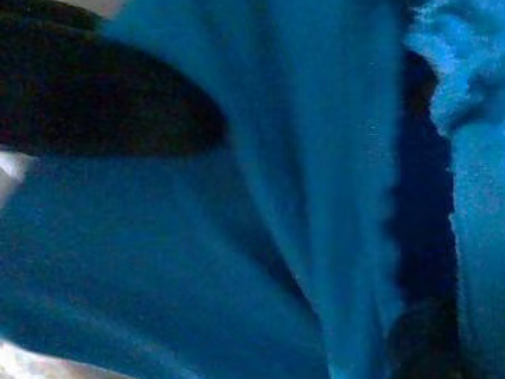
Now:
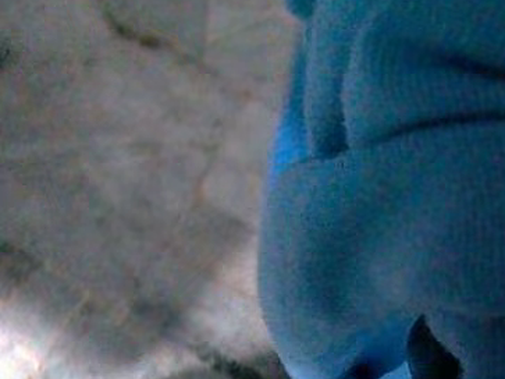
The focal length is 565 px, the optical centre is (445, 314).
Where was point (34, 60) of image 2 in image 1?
hidden
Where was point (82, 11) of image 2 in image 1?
hidden
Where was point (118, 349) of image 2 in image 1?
out of view
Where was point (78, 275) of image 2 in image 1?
out of view
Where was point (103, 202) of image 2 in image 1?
out of view
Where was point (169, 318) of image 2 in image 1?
out of view
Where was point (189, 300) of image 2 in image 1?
out of view
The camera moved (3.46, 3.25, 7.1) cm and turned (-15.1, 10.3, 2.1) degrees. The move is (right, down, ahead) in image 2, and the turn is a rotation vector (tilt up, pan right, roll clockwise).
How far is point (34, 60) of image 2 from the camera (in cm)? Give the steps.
Match in image 1: hidden, so can't triangulate
Estimated depth: about 67.1 cm
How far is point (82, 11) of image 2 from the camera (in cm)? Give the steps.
Match in image 1: hidden, so can't triangulate
Estimated depth: about 69.8 cm
